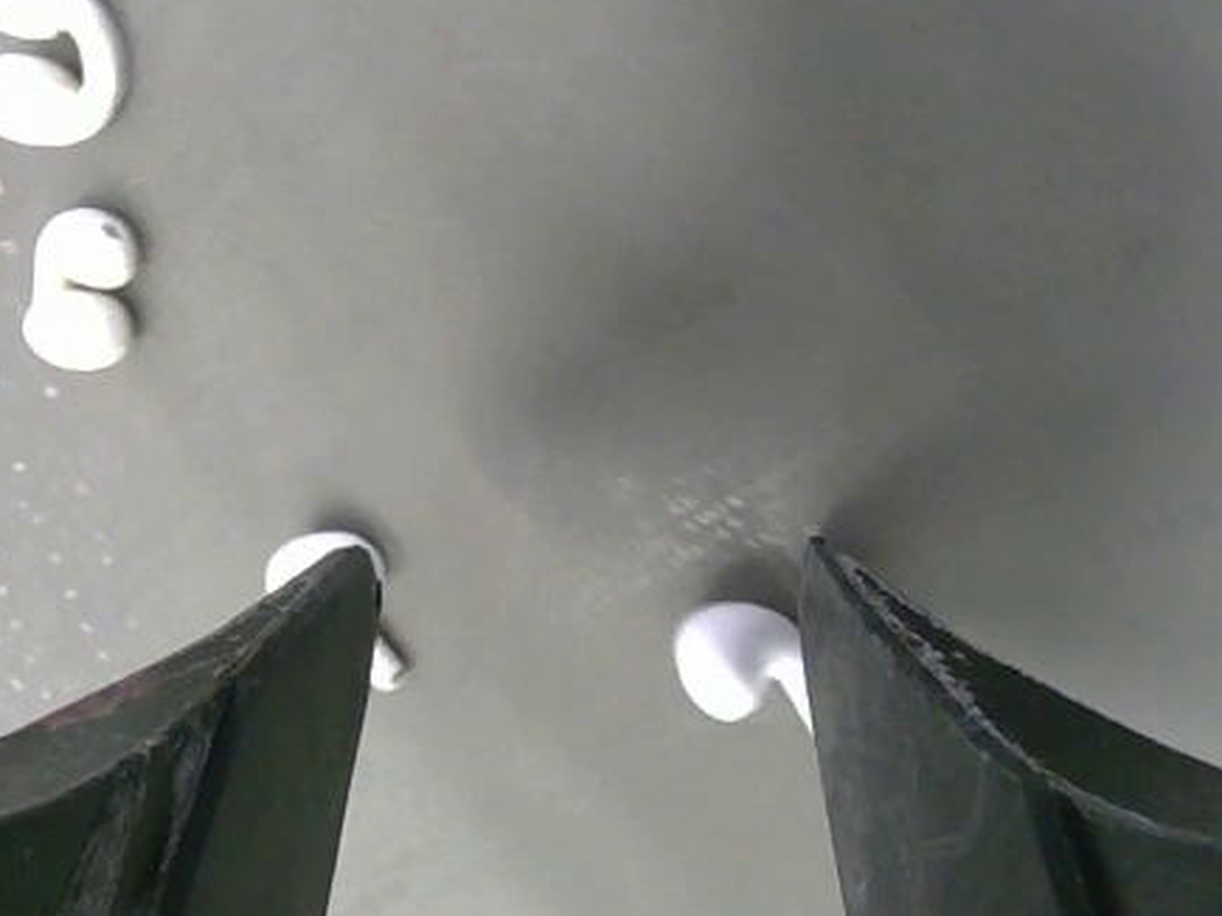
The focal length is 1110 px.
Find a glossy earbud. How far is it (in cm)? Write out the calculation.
Position in the image: (77, 327)
Endpoints: (75, 370), (87, 210)
Span in the image = √((87 - 75)² + (370 - 210)²) = 160 px
Actual span ≈ 2.8 cm
Distance from the camera = focal length × actual span / span in the image = 1110 × 2.8 / 160 = 19.4 cm
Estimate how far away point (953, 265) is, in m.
0.127
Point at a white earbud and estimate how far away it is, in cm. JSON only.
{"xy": [21, 99], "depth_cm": 17.2}
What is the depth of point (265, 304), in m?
0.179
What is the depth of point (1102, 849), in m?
0.062
